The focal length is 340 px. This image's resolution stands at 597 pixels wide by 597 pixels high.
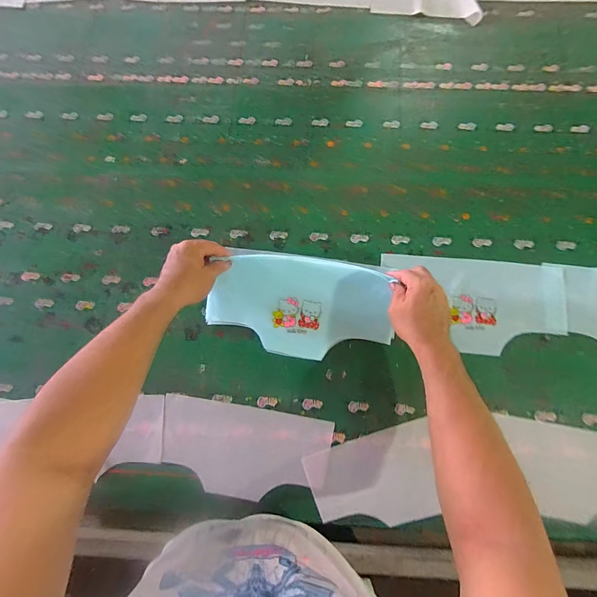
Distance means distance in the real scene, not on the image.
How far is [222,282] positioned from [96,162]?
1.291 ft

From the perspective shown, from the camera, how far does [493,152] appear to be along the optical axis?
0.679m

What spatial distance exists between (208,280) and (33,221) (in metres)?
0.432

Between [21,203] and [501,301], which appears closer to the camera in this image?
[501,301]

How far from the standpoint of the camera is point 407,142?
68.8 centimetres

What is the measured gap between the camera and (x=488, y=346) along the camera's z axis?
57.8 centimetres

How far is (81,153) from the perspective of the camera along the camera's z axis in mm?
709

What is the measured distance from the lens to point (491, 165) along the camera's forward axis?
2.204 ft

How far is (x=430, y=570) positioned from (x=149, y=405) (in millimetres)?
487

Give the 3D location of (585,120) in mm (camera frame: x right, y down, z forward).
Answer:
(588, -364, 688)

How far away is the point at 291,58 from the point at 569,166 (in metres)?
0.620

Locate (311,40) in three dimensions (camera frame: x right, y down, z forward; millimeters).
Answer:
(30, -580, 757)

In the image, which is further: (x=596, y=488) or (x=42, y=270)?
(x=42, y=270)

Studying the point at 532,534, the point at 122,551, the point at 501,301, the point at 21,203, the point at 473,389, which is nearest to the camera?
the point at 532,534

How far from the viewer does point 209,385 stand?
0.576 m

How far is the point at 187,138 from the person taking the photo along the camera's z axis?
70.0 cm

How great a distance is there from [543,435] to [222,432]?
52.7 cm

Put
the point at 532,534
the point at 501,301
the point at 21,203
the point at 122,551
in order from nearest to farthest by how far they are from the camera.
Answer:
the point at 532,534, the point at 122,551, the point at 501,301, the point at 21,203

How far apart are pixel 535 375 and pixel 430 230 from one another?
12.07 inches

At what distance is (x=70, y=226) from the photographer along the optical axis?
0.663 meters

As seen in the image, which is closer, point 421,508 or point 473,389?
point 473,389

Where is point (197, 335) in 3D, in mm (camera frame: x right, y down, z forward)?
(-179, 65, 598)

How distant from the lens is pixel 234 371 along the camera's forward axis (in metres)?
0.579
